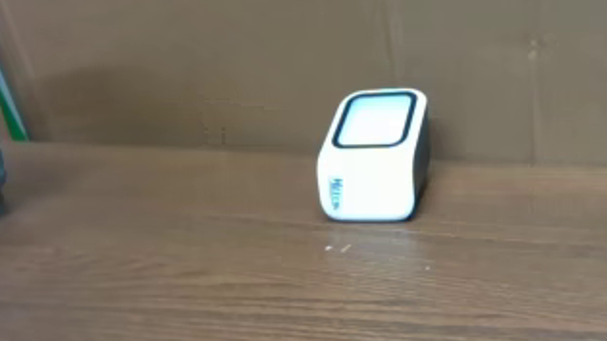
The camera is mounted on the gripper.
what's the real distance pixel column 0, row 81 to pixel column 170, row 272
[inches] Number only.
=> 25.9
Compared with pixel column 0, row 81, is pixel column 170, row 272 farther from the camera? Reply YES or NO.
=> NO
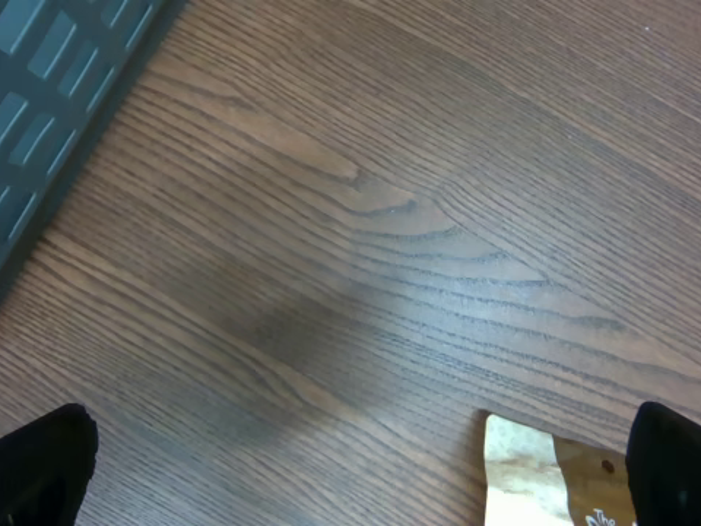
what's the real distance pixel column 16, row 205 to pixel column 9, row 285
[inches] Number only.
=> 2.6
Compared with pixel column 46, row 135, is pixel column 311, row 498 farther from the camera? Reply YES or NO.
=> YES
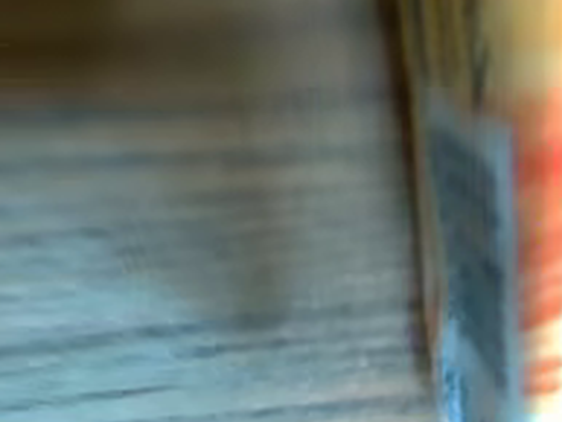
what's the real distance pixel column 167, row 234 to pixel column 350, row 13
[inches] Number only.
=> 1.1
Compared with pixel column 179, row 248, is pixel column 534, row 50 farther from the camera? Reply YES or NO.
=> NO
